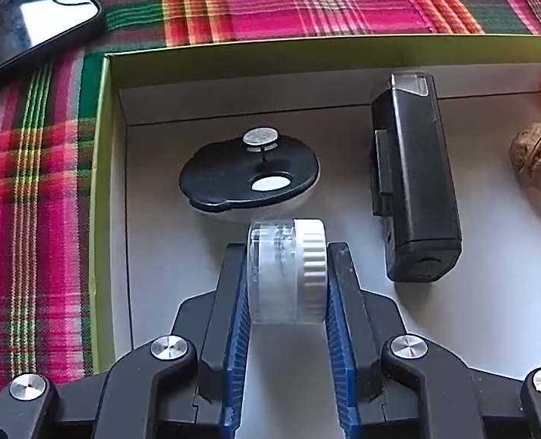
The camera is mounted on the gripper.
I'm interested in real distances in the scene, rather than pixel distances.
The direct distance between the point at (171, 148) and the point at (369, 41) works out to 7.6 centimetres.
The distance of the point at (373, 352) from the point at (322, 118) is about 10.6 centimetres.
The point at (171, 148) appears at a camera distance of 15.6 centimetres.
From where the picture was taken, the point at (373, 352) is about 8.0 centimetres away.
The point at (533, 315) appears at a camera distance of 13.7 centimetres.
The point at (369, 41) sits 14.3 centimetres from the camera.
